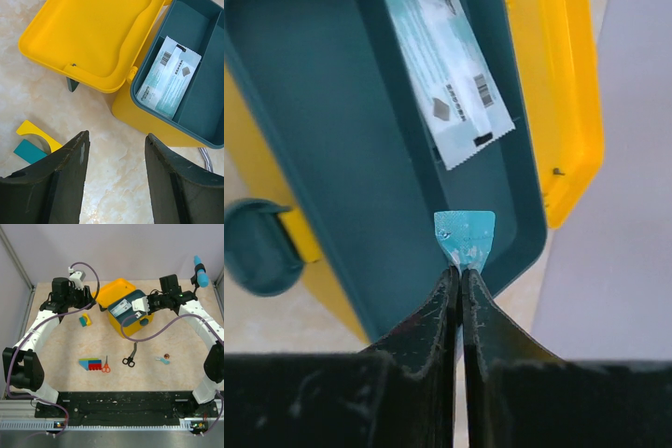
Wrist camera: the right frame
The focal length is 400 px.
> Give me the range from the camera to pixel [549, 261]. Use centimetres.
53.5
> dist the small teal packet at [465, 236] to pixel [448, 201] in centimetres?
12.9
> depth check: pixel [251, 283] vs the small teal packet at [465, 236], which is farther
pixel [251, 283]
